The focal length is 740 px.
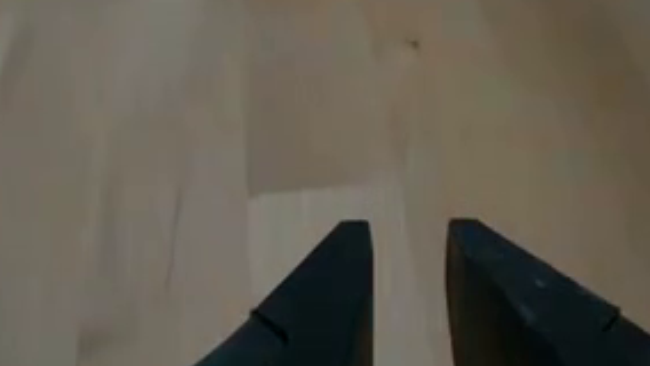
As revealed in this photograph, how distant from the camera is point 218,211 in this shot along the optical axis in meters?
0.214

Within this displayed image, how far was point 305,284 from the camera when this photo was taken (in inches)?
3.26

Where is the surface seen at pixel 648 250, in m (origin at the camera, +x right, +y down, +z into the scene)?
(0.086, 0.018, 0.197)

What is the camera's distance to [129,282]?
0.658ft

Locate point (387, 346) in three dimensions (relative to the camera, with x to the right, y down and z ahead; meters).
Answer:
(0.015, 0.039, 0.184)

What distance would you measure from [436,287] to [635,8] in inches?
5.51

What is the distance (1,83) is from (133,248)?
3.62 inches

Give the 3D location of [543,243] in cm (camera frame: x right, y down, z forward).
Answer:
(5.9, 1.6, 20.0)

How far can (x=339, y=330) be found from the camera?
0.236ft

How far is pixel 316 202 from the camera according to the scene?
0.214 metres

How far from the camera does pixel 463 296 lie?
93 mm

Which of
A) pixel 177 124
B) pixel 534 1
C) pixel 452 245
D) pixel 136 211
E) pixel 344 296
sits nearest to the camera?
pixel 344 296

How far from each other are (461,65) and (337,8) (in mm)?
54

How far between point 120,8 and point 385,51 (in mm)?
104

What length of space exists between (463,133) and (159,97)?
0.100m

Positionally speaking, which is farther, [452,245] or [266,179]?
[266,179]

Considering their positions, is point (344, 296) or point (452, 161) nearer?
point (344, 296)

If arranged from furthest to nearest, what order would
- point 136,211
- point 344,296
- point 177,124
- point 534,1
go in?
1. point 534,1
2. point 177,124
3. point 136,211
4. point 344,296

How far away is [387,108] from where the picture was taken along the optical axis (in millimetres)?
237

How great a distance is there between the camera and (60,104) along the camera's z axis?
0.809 ft

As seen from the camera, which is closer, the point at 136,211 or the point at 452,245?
the point at 452,245

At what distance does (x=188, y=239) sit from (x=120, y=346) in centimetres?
3.4

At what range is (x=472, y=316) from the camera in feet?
0.295
